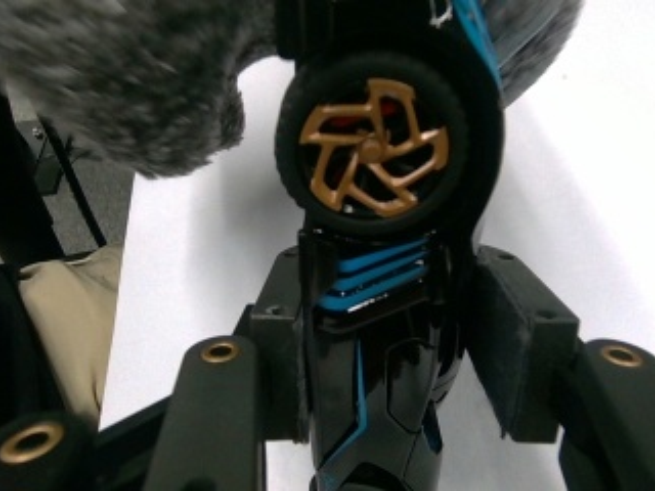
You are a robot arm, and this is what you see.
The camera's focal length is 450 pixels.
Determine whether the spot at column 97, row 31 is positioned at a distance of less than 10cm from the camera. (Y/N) Y
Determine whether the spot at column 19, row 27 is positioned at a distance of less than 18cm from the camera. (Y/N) Y
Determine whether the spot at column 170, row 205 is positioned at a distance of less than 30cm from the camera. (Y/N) Y
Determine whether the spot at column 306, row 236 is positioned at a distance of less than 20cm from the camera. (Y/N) Y
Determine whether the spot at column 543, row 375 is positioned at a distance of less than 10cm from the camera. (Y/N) Y
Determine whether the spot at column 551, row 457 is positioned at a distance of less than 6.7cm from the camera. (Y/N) N
